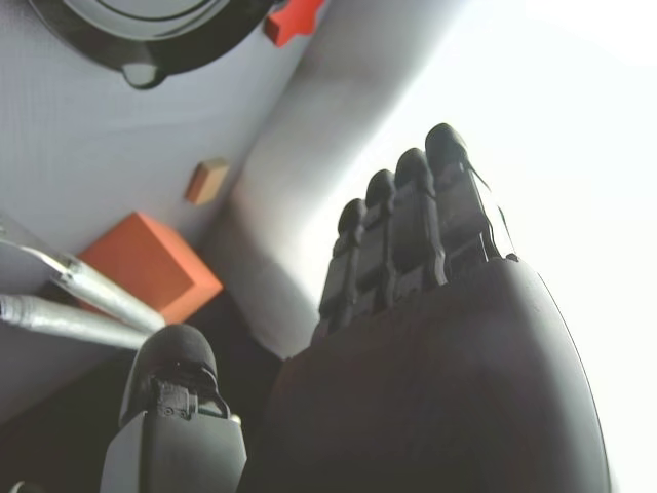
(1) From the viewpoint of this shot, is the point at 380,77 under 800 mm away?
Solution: Yep
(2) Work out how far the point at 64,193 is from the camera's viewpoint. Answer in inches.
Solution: Depth: 10.5 in.
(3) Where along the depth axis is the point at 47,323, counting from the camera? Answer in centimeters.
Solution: 25.2 cm.
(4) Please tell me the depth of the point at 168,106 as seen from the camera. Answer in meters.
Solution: Roughly 0.276 m from the viewpoint.
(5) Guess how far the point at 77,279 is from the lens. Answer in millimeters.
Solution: About 245 mm.
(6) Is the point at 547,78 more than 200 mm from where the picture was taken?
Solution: Yep
